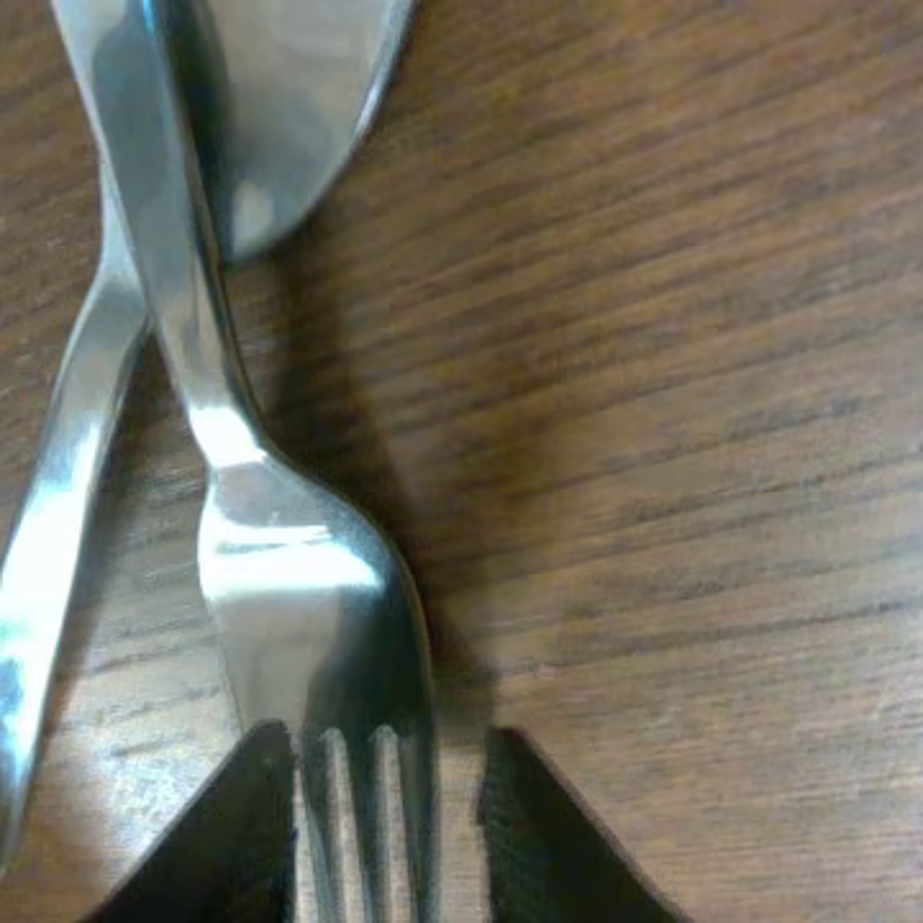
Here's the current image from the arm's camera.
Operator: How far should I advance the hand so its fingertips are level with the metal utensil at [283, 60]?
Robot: approximately 0.013 m
